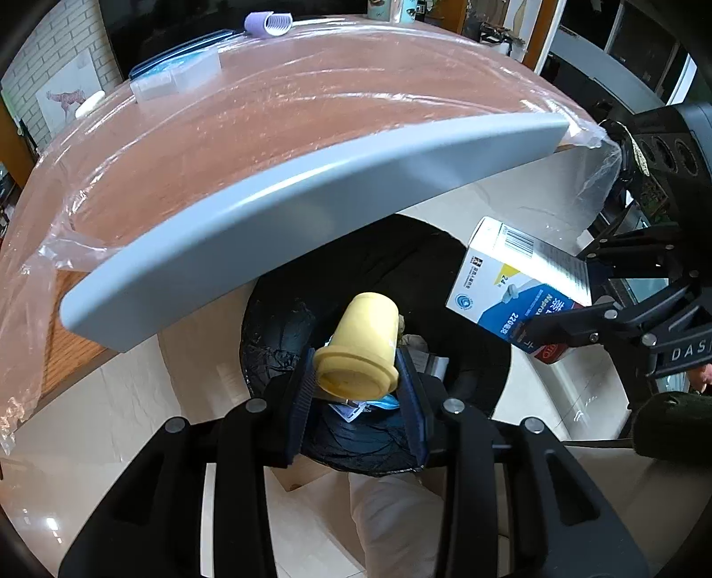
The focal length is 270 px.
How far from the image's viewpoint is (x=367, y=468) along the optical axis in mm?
167

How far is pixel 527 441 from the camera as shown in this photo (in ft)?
0.185

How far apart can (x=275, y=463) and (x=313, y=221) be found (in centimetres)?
7.7

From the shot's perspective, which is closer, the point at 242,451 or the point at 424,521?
the point at 242,451

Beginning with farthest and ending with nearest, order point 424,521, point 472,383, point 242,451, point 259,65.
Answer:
point 424,521 → point 472,383 → point 259,65 → point 242,451

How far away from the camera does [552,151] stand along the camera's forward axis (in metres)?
0.146

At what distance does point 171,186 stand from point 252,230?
2.47 inches

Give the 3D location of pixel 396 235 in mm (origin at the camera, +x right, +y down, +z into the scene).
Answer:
(44, -57, 273)

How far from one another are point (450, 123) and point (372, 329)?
3.57 inches

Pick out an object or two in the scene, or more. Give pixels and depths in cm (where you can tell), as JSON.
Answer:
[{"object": "clear box", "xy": [179, 75]}, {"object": "purple roll", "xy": [268, 23]}, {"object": "small yellow bottle", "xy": [362, 344], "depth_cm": 10.4}, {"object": "black-lined trash bin", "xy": [276, 328], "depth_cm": 24.1}]

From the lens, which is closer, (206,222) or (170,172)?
(206,222)

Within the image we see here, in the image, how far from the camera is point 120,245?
0.271 feet

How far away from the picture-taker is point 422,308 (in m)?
0.347

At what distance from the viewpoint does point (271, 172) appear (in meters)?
0.073

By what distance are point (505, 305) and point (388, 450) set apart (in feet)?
0.537

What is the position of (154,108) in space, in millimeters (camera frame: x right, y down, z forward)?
(-161, -147, 138)

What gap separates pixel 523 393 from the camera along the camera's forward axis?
77.9 cm

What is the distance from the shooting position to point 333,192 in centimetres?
8.3
